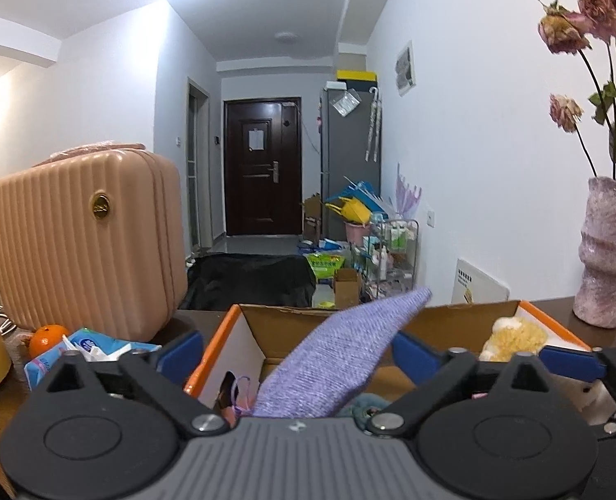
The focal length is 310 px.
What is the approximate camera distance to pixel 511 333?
0.631ft

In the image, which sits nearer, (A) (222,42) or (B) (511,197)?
(B) (511,197)

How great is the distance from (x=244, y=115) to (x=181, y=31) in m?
1.866

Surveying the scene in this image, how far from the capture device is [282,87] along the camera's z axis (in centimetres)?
406.9

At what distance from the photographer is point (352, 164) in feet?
9.122

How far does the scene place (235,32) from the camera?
9.474 ft

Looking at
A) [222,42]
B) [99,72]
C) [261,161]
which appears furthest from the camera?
[261,161]

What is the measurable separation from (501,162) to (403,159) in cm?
120.7

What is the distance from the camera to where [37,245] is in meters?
0.267

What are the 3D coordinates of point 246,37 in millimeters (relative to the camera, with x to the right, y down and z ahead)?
(-731, -2619, 3060)

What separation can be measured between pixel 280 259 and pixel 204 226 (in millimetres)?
2929

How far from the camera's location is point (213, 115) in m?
3.791

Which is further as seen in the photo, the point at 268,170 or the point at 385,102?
the point at 268,170

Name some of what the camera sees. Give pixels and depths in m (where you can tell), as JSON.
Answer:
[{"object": "box", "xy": [259, 312], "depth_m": 0.303}, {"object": "purple pouch", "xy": [333, 353]}]

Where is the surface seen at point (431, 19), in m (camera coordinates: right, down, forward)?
(0.708, -1.312, 1.276)

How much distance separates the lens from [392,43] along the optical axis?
2028 mm

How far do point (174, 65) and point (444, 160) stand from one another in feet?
8.551

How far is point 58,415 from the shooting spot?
45 millimetres
